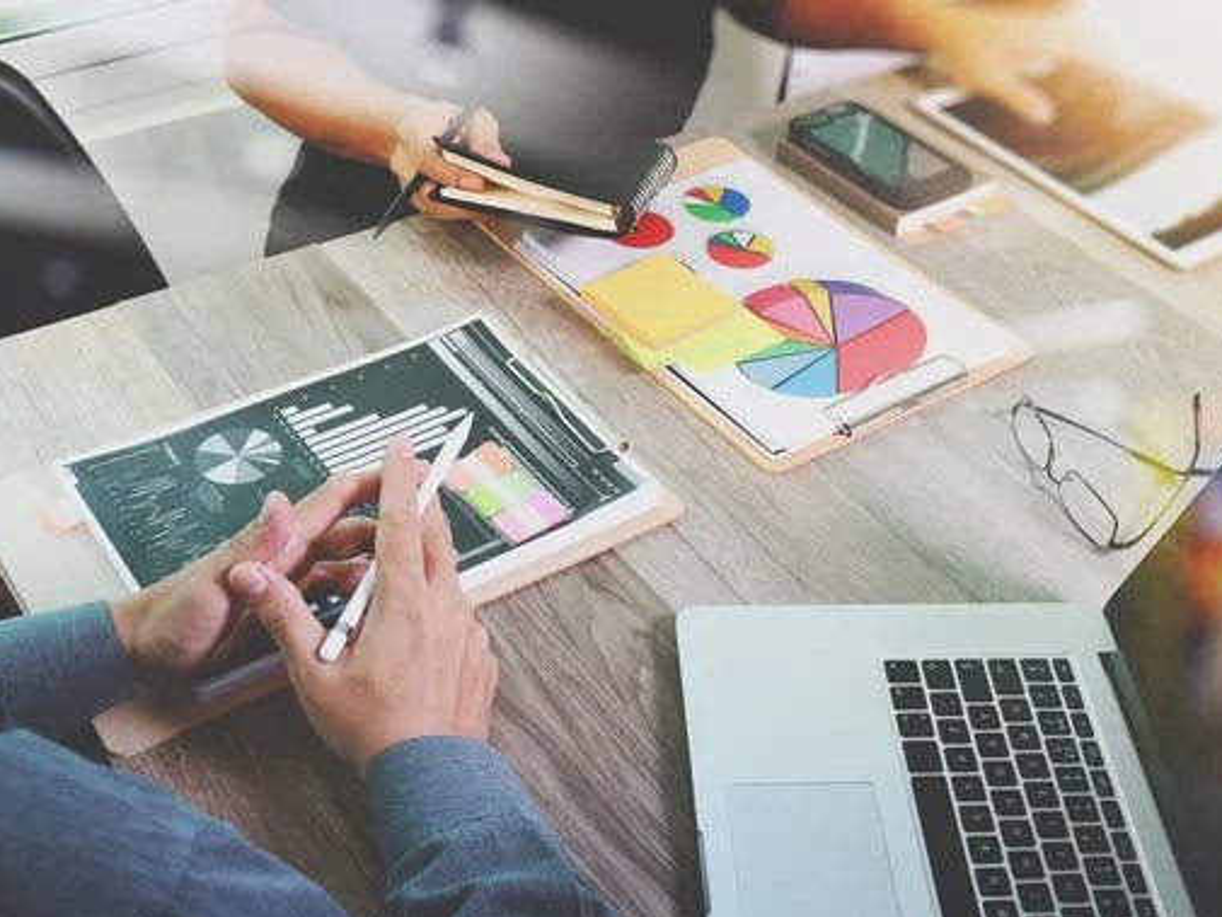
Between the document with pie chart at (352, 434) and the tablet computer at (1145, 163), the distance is 52.5 cm.
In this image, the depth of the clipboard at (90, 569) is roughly 89.4 cm.
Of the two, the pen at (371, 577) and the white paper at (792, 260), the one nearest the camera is the pen.
